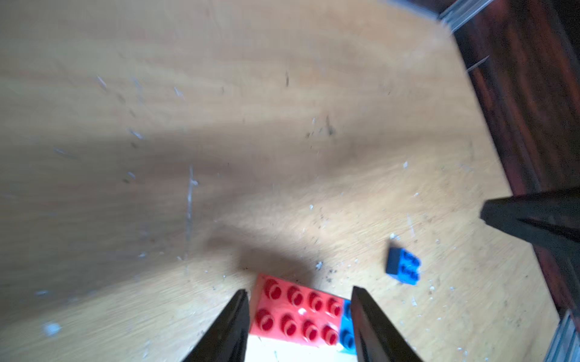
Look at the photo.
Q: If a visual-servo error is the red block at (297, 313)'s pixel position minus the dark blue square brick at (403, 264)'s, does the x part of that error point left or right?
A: Left
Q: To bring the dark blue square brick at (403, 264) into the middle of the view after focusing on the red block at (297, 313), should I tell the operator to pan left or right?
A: Right
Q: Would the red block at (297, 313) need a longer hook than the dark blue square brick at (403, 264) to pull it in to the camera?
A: No
